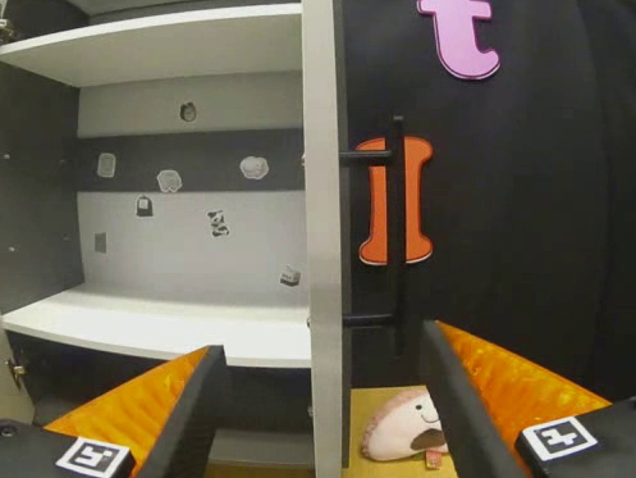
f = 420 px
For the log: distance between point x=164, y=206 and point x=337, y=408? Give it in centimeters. 62 cm
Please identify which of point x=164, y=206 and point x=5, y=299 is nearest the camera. point x=5, y=299
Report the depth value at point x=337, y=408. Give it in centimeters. 20 cm
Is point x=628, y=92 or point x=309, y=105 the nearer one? point x=309, y=105
